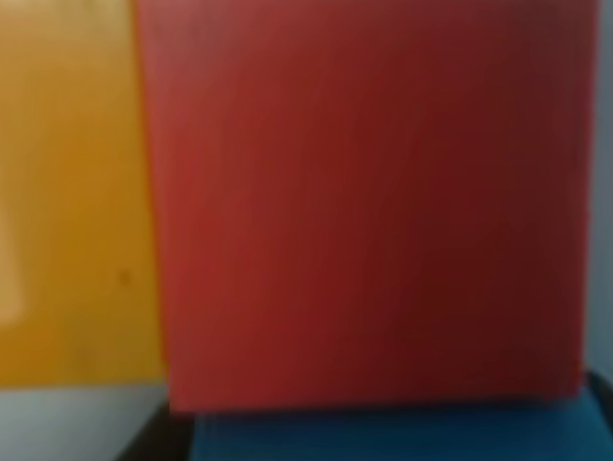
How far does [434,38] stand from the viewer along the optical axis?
8.4 cm

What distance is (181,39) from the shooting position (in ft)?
0.273

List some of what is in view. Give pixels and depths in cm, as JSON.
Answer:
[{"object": "red cube", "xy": [367, 187], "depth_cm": 8.8}]

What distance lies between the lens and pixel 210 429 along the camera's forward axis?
0.348 ft

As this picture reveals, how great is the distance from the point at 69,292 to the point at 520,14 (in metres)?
0.048

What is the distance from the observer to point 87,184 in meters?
0.086

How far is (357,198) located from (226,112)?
0.57 inches

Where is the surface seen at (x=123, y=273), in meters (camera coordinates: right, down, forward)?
(-0.017, 0.004, 0.089)

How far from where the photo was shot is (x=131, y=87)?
8.4cm

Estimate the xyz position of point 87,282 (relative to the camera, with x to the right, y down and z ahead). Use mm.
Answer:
(-20, 5, 89)

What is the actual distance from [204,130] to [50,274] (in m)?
0.019

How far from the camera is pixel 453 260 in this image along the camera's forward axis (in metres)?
0.091

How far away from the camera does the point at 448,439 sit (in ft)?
0.337

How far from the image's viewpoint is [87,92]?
84mm
